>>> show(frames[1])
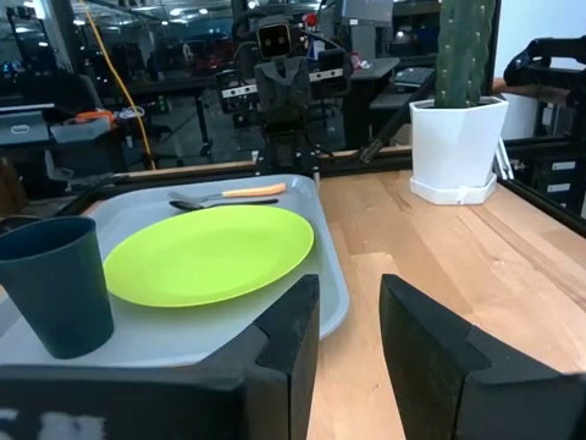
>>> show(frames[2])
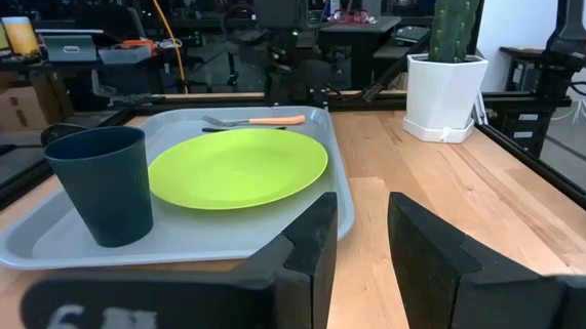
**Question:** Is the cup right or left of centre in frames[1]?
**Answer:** Left.

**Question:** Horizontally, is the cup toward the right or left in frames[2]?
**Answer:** Left.

